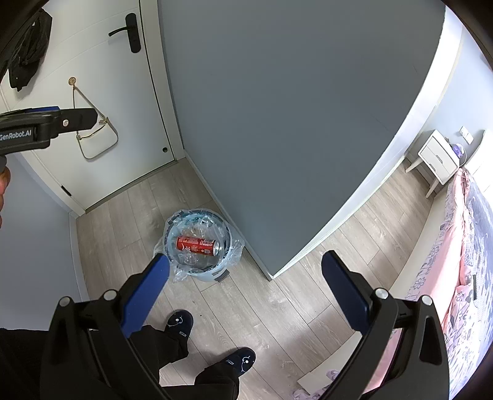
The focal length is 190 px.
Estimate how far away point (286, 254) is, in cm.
55.1
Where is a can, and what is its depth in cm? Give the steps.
Pixel: (197, 245)
Opposite edges: (176, 242), (220, 249)
Span in the image = √((220 - 176)² + (249 - 242)²) = 45 px
Actual span ≈ 14.9 cm
Distance = focal length × actual span / span in the image = 190 × 14.9 / 45 = 62.9 cm
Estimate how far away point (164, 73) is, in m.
0.688
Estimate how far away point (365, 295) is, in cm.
6.5
